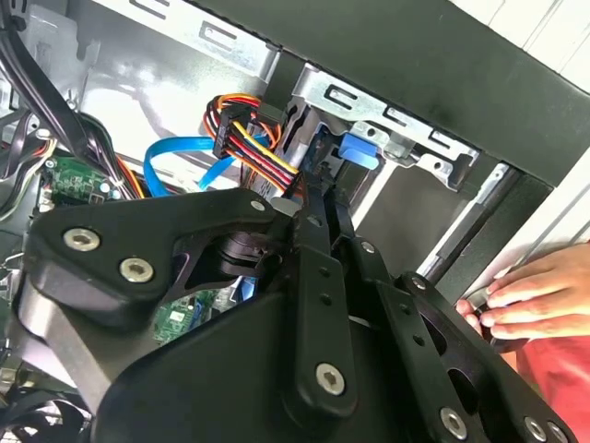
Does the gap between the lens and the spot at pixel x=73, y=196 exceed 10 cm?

Yes

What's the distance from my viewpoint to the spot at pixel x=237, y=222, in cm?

~10.2 cm

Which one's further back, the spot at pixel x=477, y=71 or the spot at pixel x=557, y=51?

The spot at pixel x=557, y=51

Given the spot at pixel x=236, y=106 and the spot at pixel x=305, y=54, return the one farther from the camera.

The spot at pixel x=236, y=106

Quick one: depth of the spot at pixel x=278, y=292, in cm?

~9.2 cm

